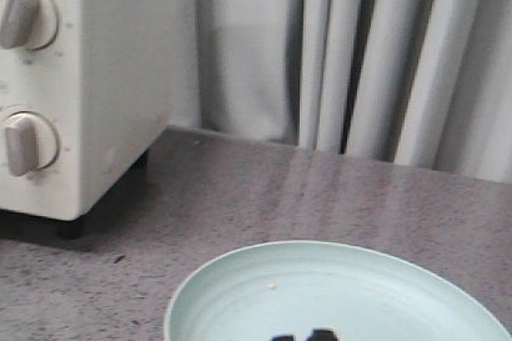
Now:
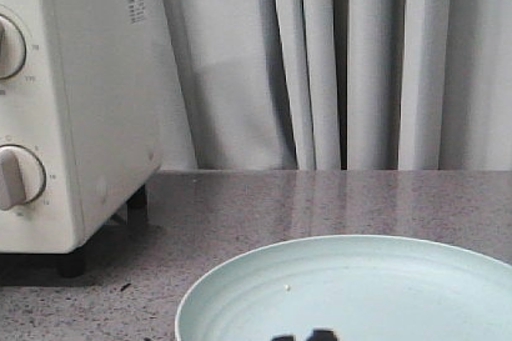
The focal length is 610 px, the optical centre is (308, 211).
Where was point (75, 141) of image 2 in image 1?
[91, 117]
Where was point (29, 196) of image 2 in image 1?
[41, 164]
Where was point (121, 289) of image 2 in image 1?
[115, 260]
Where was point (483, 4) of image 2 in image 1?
[509, 14]
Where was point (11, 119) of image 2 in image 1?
[32, 90]
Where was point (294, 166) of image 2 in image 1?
[294, 141]
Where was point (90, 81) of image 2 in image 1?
[112, 56]
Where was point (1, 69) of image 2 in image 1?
[32, 39]
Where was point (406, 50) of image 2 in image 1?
[424, 47]
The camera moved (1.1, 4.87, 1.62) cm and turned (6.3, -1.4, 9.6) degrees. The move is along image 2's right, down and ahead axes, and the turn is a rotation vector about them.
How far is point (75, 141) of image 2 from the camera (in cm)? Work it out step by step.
Same point in image 1: (91, 117)
Lens distortion: small
With the camera's turn undone = (91, 117) rotated by (-6.3, 1.4, -9.6) degrees = (102, 221)
Shift in y = 221 − 141 = 80 px
Pixels from centre = 221 − 211 = 10 px
Depth = (focal length × move down − pixels from centre × move ahead) ÷ shift = (610 × 4.87 − 10 × 1.62) ÷ 80 = (2970.7 − 16.2) ÷ 80 = 2954.5 ÷ 80 = 36.9 cm
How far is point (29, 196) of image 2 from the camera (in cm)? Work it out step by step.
Same point in image 1: (41, 164)
Lens distortion: small
With the camera's turn undone = (41, 164) rotated by (-6.3, 1.4, -9.6) degrees = (60, 275)
Shift in y = 275 − 196 = 79 px
Pixels from centre = 275 − 211 = 64 px
Depth = (focal length × move down − pixels from centre × move ahead) ÷ shift = (610 × 4.87 − 64 × 1.62) ÷ 79 = (2970.7 − 103.68) ÷ 79 = 2867.02 ÷ 79 = 36.3 cm
